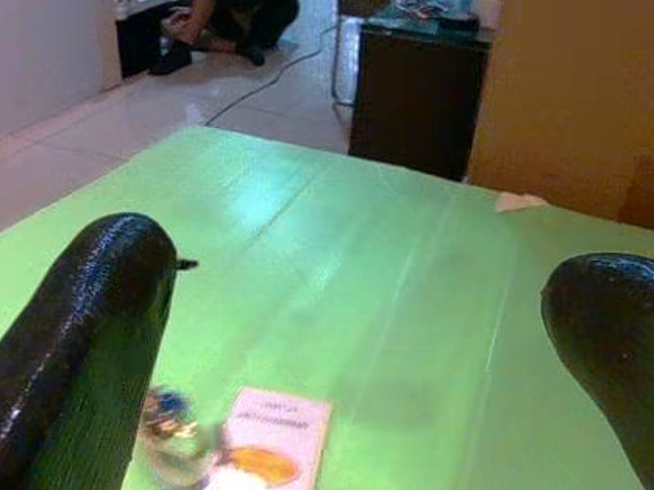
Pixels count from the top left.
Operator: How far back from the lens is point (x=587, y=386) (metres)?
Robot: Looks like 0.099 metres.
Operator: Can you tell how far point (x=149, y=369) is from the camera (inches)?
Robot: 3.7 inches, roughly.
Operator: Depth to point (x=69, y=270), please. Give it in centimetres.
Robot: Depth: 8.0 centimetres.
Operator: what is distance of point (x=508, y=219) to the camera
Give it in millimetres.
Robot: It's roughly 525 millimetres from the lens.
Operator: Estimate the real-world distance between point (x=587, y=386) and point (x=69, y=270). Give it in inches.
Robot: I get 3.1 inches.
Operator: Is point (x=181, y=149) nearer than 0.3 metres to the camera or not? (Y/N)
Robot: N.
